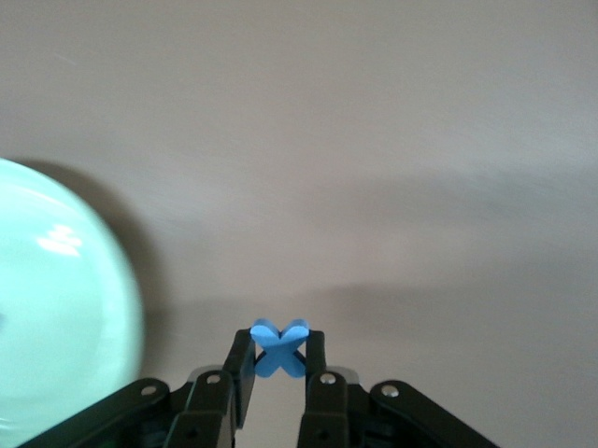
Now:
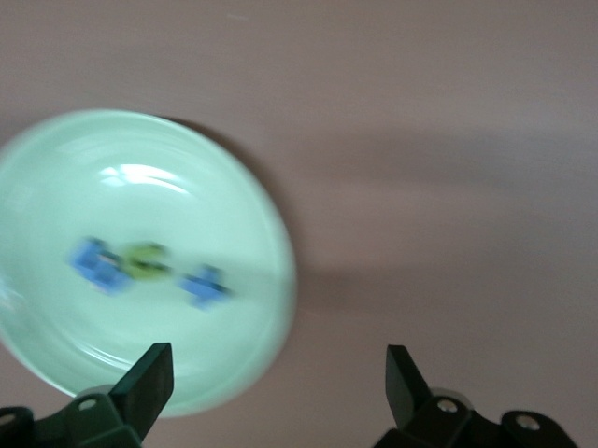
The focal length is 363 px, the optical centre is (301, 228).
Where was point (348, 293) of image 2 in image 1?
[217, 308]
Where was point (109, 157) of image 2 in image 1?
out of view
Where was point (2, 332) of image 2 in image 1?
out of view
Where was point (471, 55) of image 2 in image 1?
[283, 54]
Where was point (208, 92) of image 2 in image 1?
[49, 131]
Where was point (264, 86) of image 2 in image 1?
[99, 116]
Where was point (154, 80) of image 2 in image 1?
out of view
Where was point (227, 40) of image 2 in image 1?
[59, 81]
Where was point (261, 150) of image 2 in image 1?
[105, 176]
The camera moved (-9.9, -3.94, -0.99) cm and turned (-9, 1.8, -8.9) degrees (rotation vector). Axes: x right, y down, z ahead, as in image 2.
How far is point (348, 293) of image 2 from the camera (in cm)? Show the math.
Match in image 1: (217, 308)
Lens distortion: small
Corrected for the turn = (217, 308) rotated by (9, -1.8, 8.9) degrees = (200, 236)
Shift in x = 200 − 348 = -148 px
Pixels from centre = 200 − 301 = -101 px
Depth = (focal length × move right − pixels from centre × move ahead) / shift = (363 × (-9.9) − (-101) × (-0.99)) / (-148) = (-3593.7 − 99.99) / (-148) = -3693.69 / (-148) = 25.0 cm
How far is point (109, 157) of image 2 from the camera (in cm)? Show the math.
Match in image 1: out of view, so can't triangulate
Depth by eye ≈ 22.6 cm
